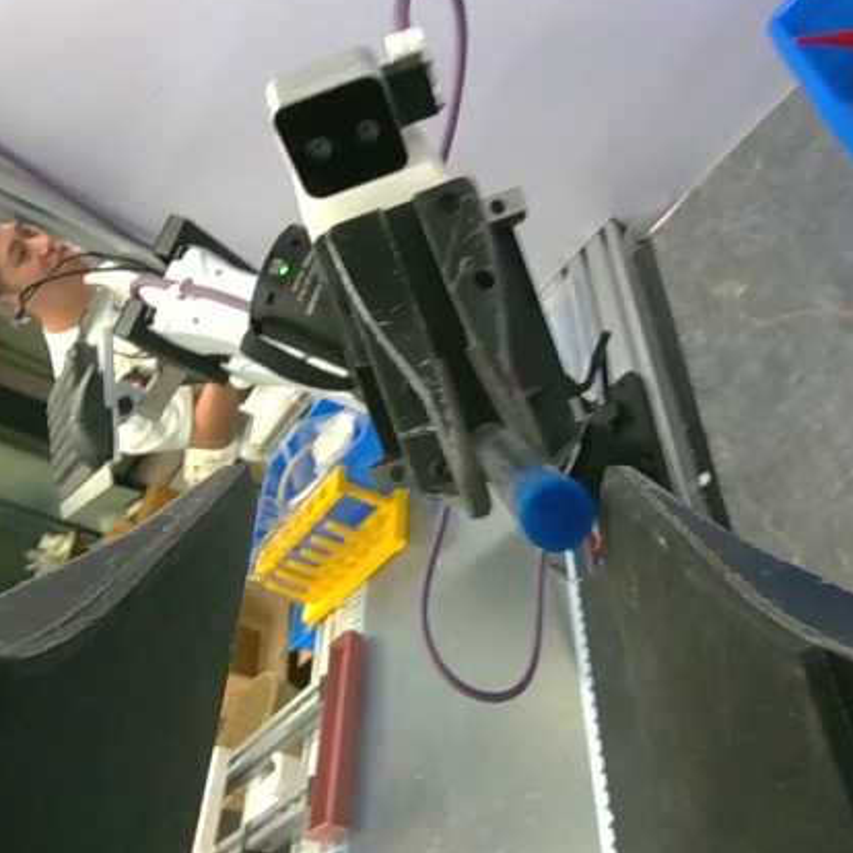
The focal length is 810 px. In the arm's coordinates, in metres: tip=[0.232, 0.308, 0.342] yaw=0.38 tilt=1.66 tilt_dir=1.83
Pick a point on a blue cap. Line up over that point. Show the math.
Blue cap: at (551, 509)
Going straight down, the gripper lands: right of the picture
Offset right in the picture: about 0.013 m (as if seen from straight overhead; perspective puts the point's pixel left of the landing spot)
Offset up in the picture: about -0.006 m
Picture right, in the arm's axes = (cos(yaw), sin(yaw)) = (cos(0.38), sin(0.38)) = (0.929, 0.371)
Picture up, in the arm's axes = (-sin(yaw), cos(yaw)) = (-0.371, 0.929)
Move = offset right * picture right + offset up * picture up = 0.013 * (0.929, 0.371) + (-0.006) * (-0.371, 0.929) = (0.014, -0.001) m
Goal = tip + move = (0.232, 0.308) + (0.014, -0.001) = (0.246, 0.307) m
Length of the move = sqrt(0.014^2 + (-0.001)^2) = 0.014 m
Lined up before the move (within 0.02 m)? 0.014 < 0.02, so yes
